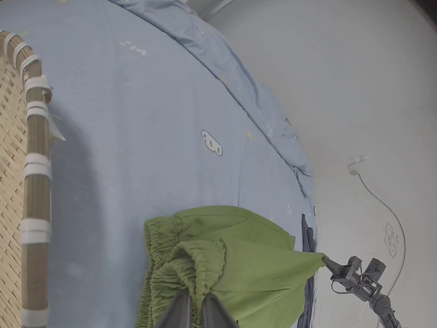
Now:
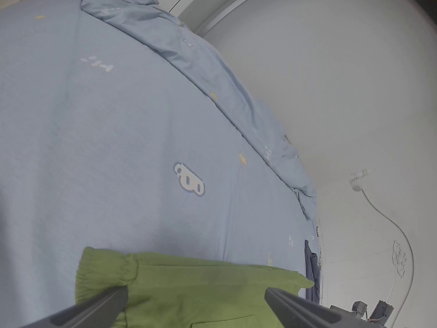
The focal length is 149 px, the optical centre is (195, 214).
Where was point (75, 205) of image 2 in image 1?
[142, 147]
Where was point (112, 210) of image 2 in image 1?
[166, 154]
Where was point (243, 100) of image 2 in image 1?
[249, 84]
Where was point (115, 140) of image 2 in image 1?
[161, 108]
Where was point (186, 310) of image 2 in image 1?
[217, 230]
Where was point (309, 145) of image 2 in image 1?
[310, 129]
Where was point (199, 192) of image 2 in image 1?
[219, 153]
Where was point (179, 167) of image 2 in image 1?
[204, 133]
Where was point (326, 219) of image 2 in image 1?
[323, 199]
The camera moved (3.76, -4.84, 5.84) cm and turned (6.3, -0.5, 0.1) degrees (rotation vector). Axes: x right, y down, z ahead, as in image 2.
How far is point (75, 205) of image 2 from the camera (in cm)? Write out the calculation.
Same point in image 1: (142, 147)
Lens distortion: too large to triangulate
Depth by eye ≈ 9.8 cm
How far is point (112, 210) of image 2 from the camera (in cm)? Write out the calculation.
Same point in image 1: (166, 154)
Lens distortion: too large to triangulate
Depth by eye ≈ 11.8 cm
